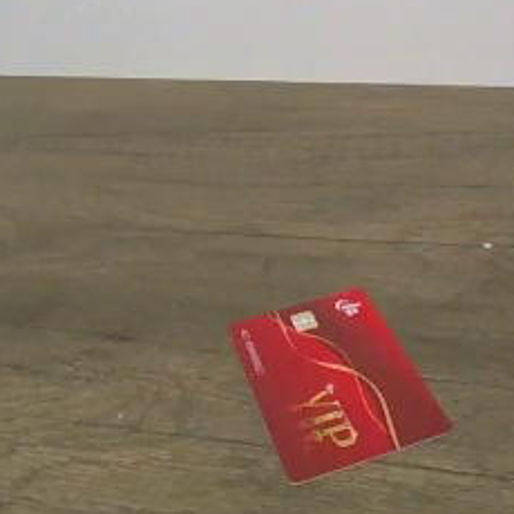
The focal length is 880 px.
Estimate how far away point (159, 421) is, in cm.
28.7
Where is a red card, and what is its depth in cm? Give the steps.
Position in the image: (345, 401)
Edges: (260, 406), (405, 354)
Apparent size = √((405 − 260)² + (406 − 354)²) = 154 px
Physical size ≈ 5.4 cm
Depth = focal length × physical size ÷ apparent size = 880 × 5.4 ÷ 154 = 30.9 cm
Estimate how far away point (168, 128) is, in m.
0.48
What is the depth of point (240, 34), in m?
0.52
